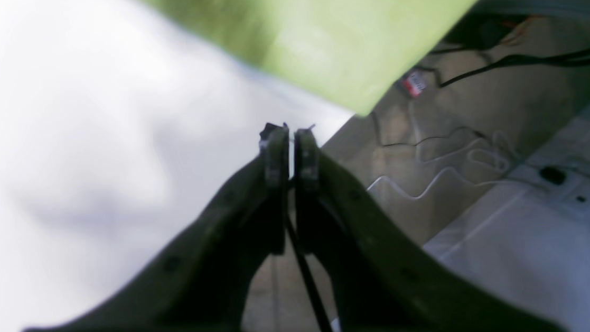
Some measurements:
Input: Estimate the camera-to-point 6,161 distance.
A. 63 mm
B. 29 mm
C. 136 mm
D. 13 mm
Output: C. 136 mm
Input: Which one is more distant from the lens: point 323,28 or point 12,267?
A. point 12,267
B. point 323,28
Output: A. point 12,267
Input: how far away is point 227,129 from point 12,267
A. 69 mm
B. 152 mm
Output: B. 152 mm
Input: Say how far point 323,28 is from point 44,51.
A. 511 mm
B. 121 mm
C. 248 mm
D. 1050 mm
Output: B. 121 mm
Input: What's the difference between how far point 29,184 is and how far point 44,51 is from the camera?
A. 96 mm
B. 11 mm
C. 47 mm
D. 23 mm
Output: D. 23 mm
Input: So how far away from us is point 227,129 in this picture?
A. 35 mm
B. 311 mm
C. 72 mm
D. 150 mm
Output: D. 150 mm
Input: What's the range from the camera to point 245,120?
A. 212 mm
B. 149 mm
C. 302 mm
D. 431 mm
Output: B. 149 mm
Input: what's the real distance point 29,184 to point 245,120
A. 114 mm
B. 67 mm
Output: A. 114 mm
